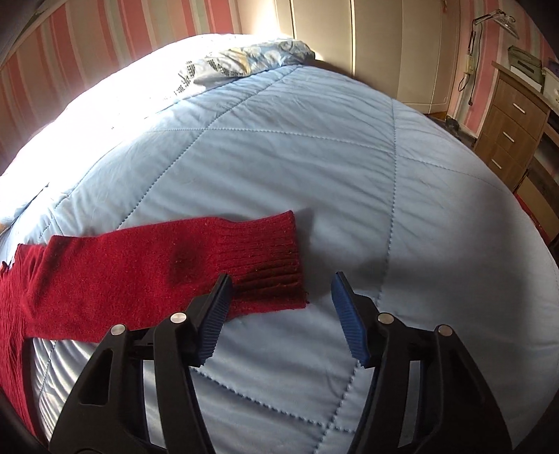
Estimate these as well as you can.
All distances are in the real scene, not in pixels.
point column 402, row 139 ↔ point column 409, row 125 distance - 4.4cm
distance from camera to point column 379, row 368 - 4.9cm
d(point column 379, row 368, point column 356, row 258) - 8.9cm
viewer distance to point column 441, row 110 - 121.8cm
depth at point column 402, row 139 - 20.6cm
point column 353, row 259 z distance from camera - 13.3cm
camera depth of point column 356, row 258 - 13.4cm
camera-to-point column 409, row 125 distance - 22.2cm
